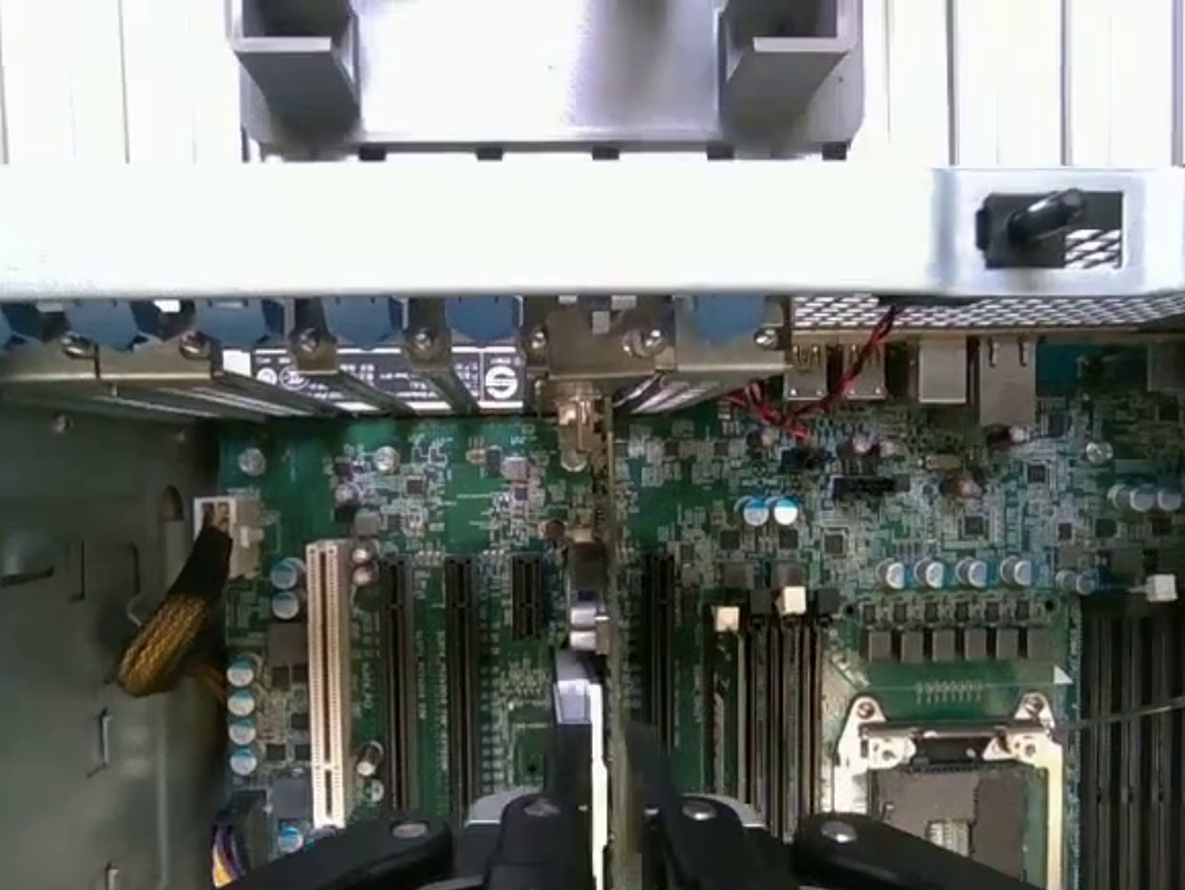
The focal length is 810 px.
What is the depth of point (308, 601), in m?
0.25
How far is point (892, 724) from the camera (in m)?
0.26
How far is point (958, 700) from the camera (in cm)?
25.8
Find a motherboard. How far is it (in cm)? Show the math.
Location: (851, 599)
Opposite edges: (226, 620), (1085, 620)
Size in pixels = 1085 - 226 = 859 px
Real size: about 27.6 cm
Distance = focal length * real size / size in pixels = 810 * 27.6 / 859 = 26.0 cm
